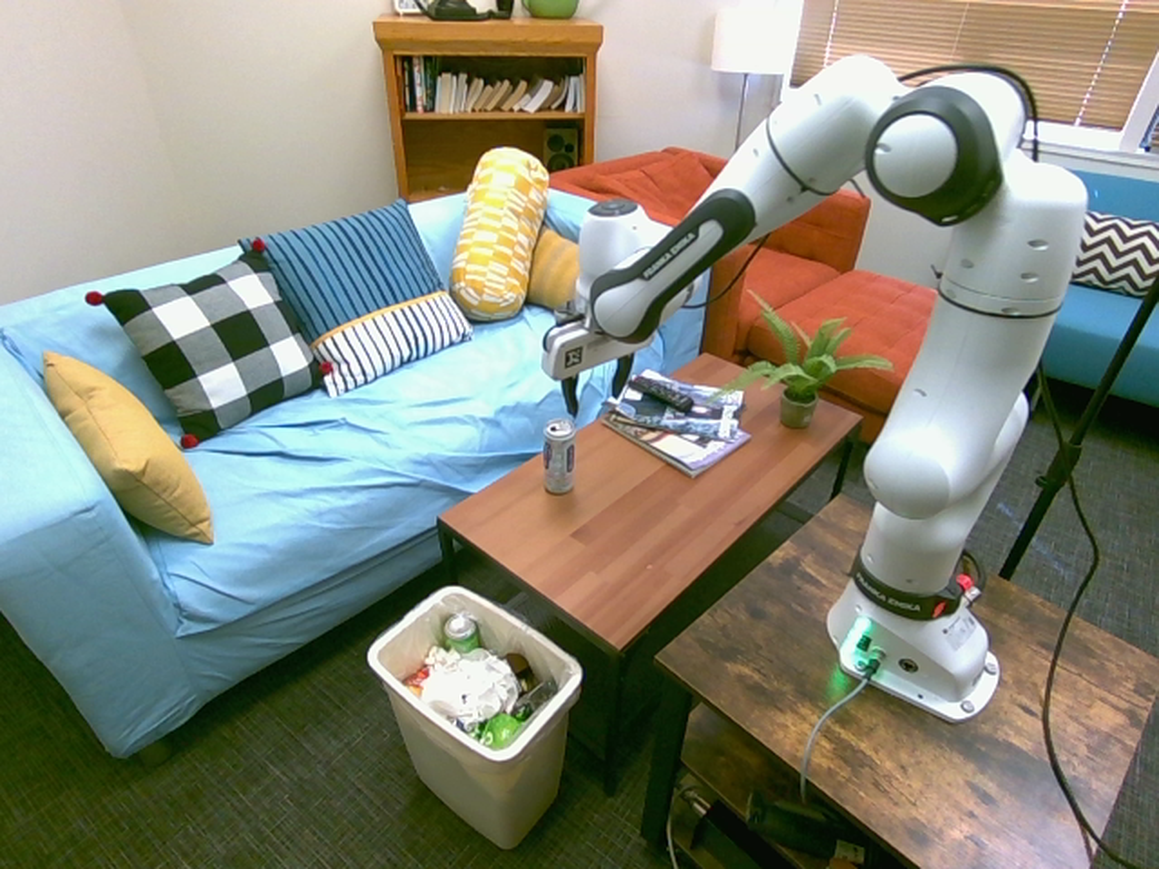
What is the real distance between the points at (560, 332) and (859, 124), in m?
0.491
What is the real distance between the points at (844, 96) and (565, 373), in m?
0.542
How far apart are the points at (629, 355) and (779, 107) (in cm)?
49.0
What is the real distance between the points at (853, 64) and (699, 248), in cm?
23.1
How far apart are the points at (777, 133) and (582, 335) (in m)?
0.416
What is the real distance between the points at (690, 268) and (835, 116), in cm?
21.5
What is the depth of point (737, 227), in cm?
79.1
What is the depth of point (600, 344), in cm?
110.4
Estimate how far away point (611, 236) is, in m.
0.961
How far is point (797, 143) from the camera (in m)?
0.731
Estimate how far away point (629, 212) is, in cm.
96.2
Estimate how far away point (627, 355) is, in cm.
116.8
